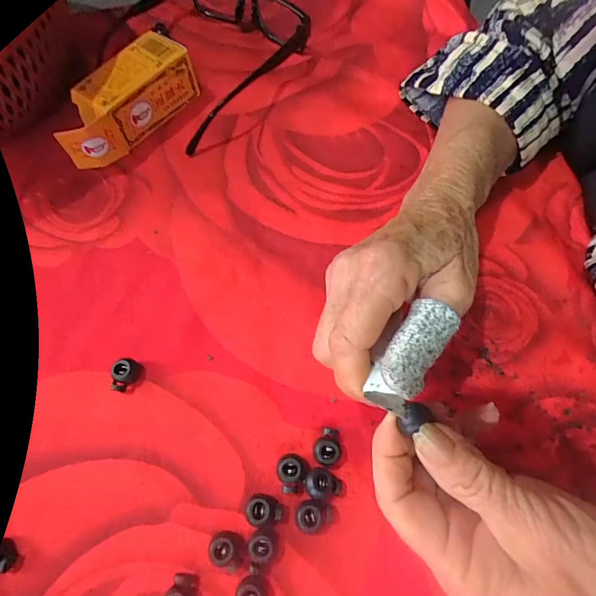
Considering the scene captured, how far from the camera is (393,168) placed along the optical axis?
0.295m

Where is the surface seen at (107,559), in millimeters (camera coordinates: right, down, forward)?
(-98, 135, 207)

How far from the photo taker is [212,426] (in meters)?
0.230

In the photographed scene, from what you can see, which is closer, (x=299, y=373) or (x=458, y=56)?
(x=299, y=373)

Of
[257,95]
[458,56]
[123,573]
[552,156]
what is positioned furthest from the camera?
[257,95]

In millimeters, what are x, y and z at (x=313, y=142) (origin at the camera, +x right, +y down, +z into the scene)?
(12, -118, 306)

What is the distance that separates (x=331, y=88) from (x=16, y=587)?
0.375 m

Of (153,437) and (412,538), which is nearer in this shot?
(412,538)

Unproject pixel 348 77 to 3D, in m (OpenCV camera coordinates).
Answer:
(0.041, -0.179, 0.327)

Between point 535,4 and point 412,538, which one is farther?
point 535,4

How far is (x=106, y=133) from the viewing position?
0.282m

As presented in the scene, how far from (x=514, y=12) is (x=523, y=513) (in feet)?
0.955

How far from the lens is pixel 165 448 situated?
0.225 m

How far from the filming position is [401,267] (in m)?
0.179

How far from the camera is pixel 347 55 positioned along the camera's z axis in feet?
1.093

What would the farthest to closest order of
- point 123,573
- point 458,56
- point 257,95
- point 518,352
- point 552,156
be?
point 257,95
point 552,156
point 458,56
point 518,352
point 123,573

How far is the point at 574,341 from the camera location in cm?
23.2

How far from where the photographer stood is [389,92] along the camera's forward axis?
1.048 feet

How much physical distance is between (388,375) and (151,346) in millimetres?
147

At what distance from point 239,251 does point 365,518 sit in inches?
6.94

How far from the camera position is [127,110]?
286 millimetres

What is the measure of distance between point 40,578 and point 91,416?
3.14 inches

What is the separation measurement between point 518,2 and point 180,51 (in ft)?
0.754
